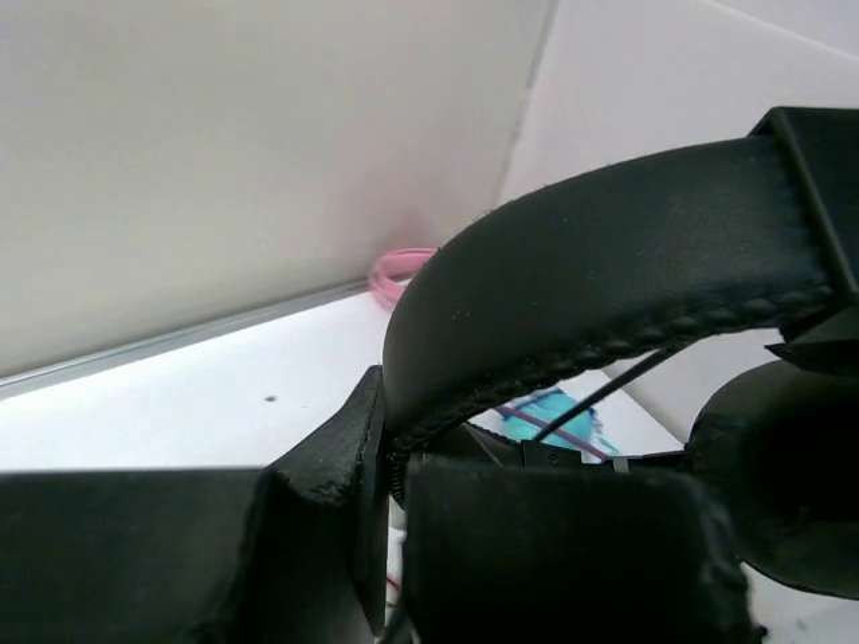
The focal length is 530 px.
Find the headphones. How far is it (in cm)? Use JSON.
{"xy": [699, 242], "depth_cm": 6.3}
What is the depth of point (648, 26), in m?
0.707
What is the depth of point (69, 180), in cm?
58.5
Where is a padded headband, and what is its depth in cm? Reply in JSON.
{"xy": [624, 260], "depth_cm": 6.6}
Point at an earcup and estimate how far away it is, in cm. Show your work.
Position in the image: (773, 442)
Endpoints: (771, 364), (771, 577)
Span in pixels = 577 − 364 = 213 px
Physical span ≈ 6.6 cm
Depth = focal length × physical span ÷ span in pixels = 530 × 6.6 ÷ 213 = 16.4 cm
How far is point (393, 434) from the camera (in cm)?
9.8
